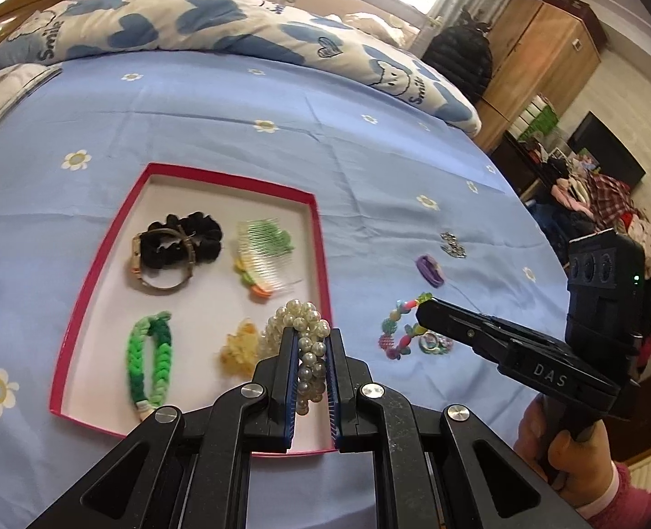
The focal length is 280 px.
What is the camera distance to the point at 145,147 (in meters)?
0.31

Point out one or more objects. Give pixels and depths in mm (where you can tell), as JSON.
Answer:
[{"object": "red-rimmed tray", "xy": [95, 261], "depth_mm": 179}, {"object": "clear hair comb", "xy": [269, 257]}, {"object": "pearl bracelet", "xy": [305, 330]}, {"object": "green braided band", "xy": [152, 357]}, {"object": "bed", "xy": [241, 115], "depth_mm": 443}, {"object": "yellow clip", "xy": [241, 351], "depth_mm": 200}]

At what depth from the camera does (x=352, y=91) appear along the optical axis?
0.77m

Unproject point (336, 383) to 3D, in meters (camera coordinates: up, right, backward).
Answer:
(-0.037, 0.004, -0.084)

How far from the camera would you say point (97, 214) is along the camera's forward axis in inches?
8.98

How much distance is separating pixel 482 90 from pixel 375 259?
7.941 ft

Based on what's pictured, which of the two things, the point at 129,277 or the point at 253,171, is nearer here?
the point at 129,277

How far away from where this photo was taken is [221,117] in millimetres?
418

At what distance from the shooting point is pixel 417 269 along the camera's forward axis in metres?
0.39

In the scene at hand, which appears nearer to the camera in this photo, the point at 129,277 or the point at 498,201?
the point at 129,277

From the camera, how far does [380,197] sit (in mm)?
454

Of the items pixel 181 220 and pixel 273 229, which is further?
pixel 273 229

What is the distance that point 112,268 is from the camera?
20.8 cm

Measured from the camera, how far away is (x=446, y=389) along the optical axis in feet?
0.88

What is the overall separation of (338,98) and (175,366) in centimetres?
74.2

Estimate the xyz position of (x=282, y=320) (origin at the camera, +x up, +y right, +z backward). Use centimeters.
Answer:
(-2.6, -2.0, -12.7)

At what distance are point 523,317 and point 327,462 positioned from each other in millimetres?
467
